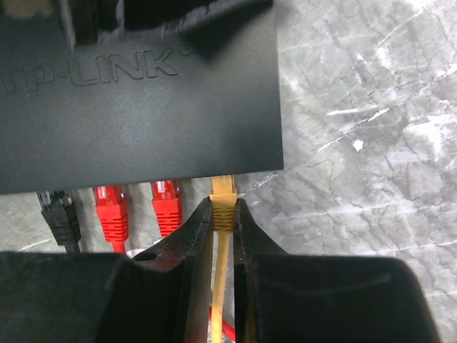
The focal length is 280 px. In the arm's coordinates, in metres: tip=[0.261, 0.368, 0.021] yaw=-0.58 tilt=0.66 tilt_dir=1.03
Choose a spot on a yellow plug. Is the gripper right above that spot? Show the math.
Yellow plug: pixel (223, 191)
Going straight down, the gripper lands at: (224, 201)
Error right in the picture ≈ 0.001 m
Error up in the picture ≈ 0.011 m
Picture right, in the arm's axes = (cos(yaw), sin(yaw)) = (cos(-0.58), sin(-0.58)) = (0.836, -0.548)
Picture up, in the arm's axes = (-sin(yaw), cos(yaw)) = (0.548, 0.836)
Move = error right · picture right + error up · picture up = 0.001 · (0.836, -0.548) + 0.011 · (0.548, 0.836) = (0.007, 0.009) m
Target = tip + move = (0.261, 0.368) + (0.007, 0.009) = (0.268, 0.377) m
Distance to move = √(0.007² + 0.009²) = 0.011 m
Lined up (within 0.02 m)? 0.011 < 0.02, so yes
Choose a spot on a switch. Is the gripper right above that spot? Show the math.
Switch: pixel (136, 107)
Going straight down, the gripper lands at: (224, 201)
Error right in the picture ≈ -0.033 m
Error up in the picture ≈ 0.050 m
Picture right, in the arm's axes = (cos(yaw), sin(yaw)) = (cos(-0.58), sin(-0.58)) = (0.836, -0.548)
Picture up, in the arm's axes = (-sin(yaw), cos(yaw)) = (0.548, 0.836)
Move = error right · picture right + error up · picture up = -0.033 · (0.836, -0.548) + 0.050 · (0.548, 0.836) = (0.000, 0.060) m
Target = tip + move = (0.261, 0.368) + (0.000, 0.060) = (0.261, 0.428) m
Distance to move = √(0.000² + 0.060²) = 0.060 m
Lined up (within 0.02 m)? 0.060 ≥ 0.02, so no
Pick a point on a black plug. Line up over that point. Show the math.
Black plug: pixel (61, 211)
Going straight down, the gripper lands at: (224, 201)
Error right in the picture ≈ -0.084 m
Error up in the picture ≈ -0.002 m
Picture right, in the arm's axes = (cos(yaw), sin(yaw)) = (cos(-0.58), sin(-0.58)) = (0.836, -0.548)
Picture up, in the arm's axes = (-sin(yaw), cos(yaw)) = (0.548, 0.836)
Move = error right · picture right + error up · picture up = -0.084 · (0.836, -0.548) + (-0.002) · (0.548, 0.836) = (-0.071, 0.044) m
Target = tip + move = (0.261, 0.368) + (-0.071, 0.044) = (0.190, 0.412) m
Distance to move = √((-0.071)² + 0.044²) = 0.084 m
Lined up to begin with (within 0.02 m)? 0.084 ≥ 0.02, so no
